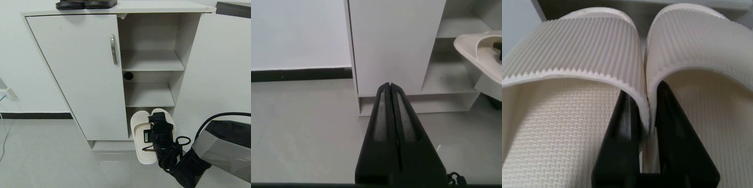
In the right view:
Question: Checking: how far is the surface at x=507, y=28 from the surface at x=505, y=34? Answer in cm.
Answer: Roughly 1.5 cm.

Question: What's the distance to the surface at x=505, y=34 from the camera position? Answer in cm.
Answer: 23.9 cm or so.

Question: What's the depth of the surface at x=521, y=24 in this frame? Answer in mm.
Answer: About 220 mm.

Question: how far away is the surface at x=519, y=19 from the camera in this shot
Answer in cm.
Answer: Its depth is about 21.2 cm.

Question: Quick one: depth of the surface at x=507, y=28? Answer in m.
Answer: Looks like 0.228 m.

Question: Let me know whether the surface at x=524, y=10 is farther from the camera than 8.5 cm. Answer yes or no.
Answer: yes

